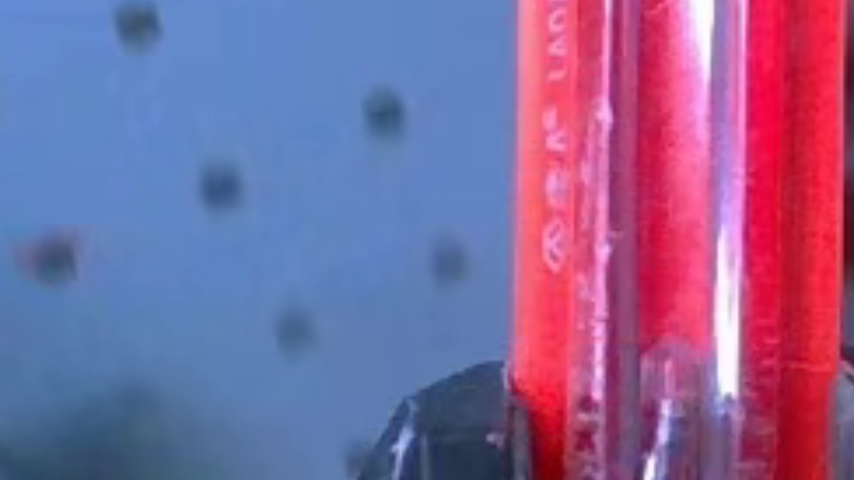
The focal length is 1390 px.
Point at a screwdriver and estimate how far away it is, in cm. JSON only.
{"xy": [677, 299], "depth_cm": 9.2}
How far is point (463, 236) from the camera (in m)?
0.198
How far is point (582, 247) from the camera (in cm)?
9.4
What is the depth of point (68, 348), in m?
0.191
